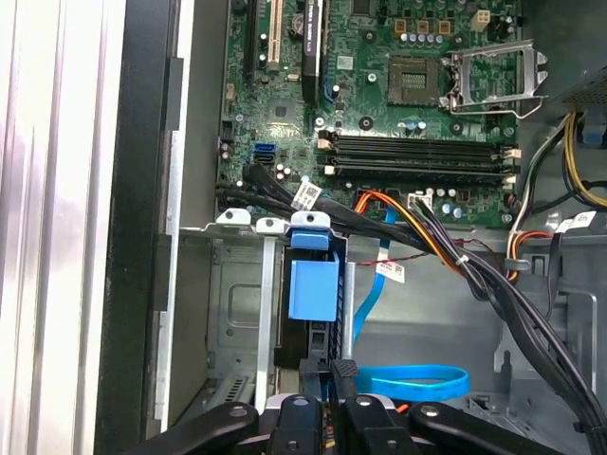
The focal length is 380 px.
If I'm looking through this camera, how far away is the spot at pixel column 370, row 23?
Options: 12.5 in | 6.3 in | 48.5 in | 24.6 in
12.5 in
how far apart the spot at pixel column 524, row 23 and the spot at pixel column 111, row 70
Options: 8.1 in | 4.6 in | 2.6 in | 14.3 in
14.3 in
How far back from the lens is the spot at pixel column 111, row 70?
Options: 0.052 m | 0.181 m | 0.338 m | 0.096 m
0.338 m
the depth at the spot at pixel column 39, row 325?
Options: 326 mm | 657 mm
326 mm
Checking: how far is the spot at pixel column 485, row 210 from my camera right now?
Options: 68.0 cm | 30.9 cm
30.9 cm
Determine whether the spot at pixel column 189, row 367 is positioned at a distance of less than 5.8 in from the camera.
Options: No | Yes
No
